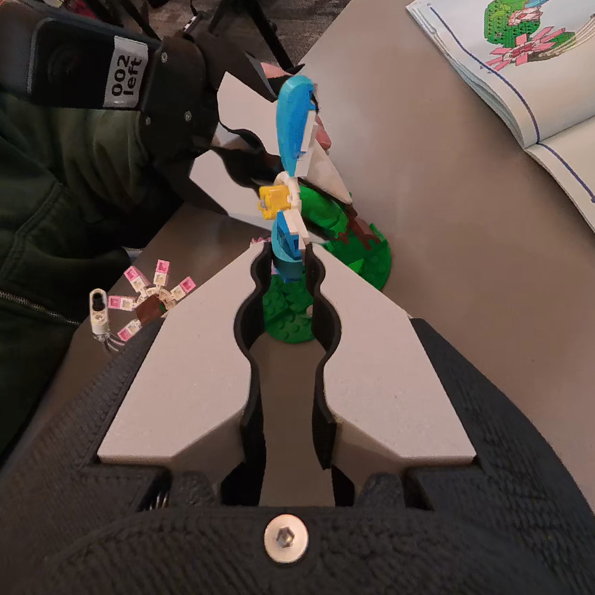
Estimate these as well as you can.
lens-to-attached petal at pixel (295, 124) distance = 14.6 centimeters
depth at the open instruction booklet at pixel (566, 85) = 19.5 centimeters
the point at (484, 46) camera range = 24.7 centimeters
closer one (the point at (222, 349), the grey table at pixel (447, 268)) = the point at (222, 349)
